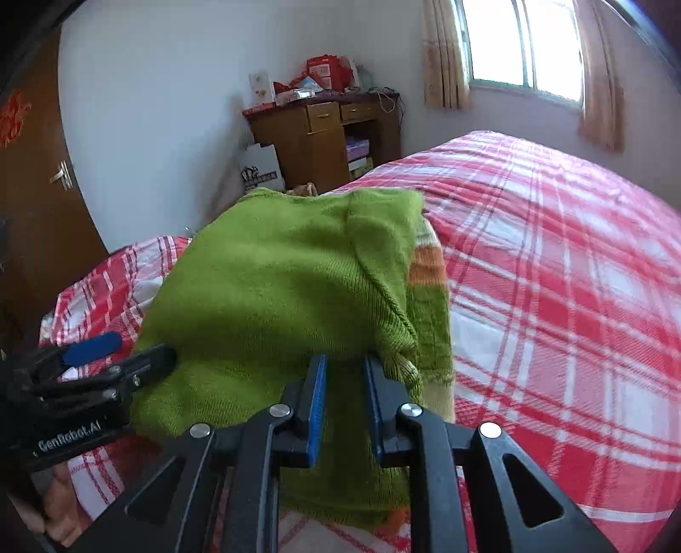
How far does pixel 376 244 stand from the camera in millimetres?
144

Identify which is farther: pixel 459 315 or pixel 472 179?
pixel 472 179

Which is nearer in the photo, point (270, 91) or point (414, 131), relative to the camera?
point (270, 91)

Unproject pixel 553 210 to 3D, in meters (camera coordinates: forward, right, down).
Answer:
(0.270, 0.301, -0.117)

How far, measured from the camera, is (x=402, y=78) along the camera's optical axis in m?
1.564

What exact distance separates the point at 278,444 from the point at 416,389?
58 mm

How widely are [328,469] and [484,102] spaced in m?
2.218

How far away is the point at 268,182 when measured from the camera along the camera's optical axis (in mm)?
1526

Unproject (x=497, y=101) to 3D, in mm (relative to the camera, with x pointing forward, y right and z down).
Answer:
(1279, 1140, -1409)

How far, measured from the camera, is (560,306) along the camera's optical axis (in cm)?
16.0

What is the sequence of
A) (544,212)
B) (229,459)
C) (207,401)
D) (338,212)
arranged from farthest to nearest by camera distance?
(544,212) > (338,212) > (207,401) > (229,459)

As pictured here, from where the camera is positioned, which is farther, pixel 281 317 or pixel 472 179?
pixel 472 179

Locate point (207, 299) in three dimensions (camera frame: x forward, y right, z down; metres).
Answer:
(0.138, -0.079, 0.004)

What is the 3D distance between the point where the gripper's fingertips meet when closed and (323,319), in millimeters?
27

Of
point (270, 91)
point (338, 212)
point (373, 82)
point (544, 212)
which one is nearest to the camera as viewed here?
point (338, 212)

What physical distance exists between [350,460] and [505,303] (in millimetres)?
158

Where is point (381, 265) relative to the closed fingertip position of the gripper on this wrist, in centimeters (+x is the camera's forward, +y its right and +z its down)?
(0.2, 1.9, -5.0)

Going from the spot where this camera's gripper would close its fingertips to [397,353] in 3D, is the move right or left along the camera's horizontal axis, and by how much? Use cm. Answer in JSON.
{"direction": "right", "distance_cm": 2.1}

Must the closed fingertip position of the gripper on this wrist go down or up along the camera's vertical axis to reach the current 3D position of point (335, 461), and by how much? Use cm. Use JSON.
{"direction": "down", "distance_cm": 3.2}

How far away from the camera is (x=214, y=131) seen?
48.99 inches

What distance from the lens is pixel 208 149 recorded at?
127.1cm

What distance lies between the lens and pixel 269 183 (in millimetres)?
1532

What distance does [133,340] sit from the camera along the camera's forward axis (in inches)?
6.64

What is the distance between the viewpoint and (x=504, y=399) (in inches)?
4.79

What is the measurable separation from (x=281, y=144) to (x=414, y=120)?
3.826ft

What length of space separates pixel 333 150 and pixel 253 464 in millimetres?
1634

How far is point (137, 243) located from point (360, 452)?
16.89 inches
